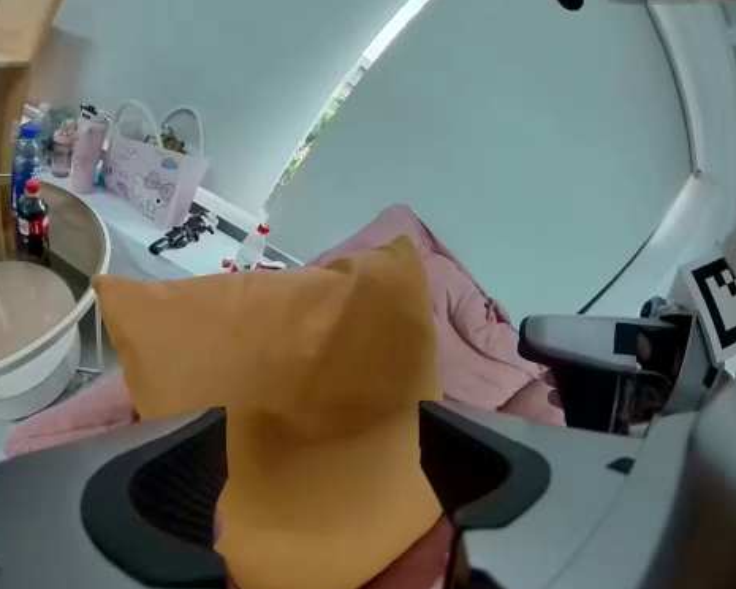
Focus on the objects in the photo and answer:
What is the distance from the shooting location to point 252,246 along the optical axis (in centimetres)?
58.1

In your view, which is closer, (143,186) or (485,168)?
(143,186)

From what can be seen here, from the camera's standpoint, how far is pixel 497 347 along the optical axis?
0.486m

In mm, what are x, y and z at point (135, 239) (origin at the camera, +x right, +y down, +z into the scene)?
(-627, -154, 455)

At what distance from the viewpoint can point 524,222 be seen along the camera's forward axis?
2.880 ft

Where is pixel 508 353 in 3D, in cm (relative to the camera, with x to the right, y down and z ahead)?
(30.7, 12.6, 48.8)

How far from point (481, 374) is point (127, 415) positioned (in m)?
0.578

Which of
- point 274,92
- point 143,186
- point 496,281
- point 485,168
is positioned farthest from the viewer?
point 496,281

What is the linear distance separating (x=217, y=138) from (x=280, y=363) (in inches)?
31.59

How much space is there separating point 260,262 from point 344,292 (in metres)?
0.596

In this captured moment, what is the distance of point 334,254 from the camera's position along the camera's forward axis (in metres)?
0.412

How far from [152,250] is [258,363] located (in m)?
0.611

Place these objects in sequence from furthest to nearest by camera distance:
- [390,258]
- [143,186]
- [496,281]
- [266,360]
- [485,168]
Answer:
[496,281], [485,168], [143,186], [390,258], [266,360]

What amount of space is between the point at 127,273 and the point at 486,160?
1.187m

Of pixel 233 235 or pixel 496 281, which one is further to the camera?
pixel 496 281

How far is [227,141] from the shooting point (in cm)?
60.1

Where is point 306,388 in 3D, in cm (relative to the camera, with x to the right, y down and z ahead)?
(-5.0, 8.0, 18.8)

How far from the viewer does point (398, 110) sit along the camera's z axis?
0.581 metres

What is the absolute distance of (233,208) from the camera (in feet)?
2.437

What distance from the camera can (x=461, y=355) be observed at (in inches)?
18.89

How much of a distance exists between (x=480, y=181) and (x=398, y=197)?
294mm

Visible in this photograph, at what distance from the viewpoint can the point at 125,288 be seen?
0.136 metres

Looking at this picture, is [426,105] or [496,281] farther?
[496,281]
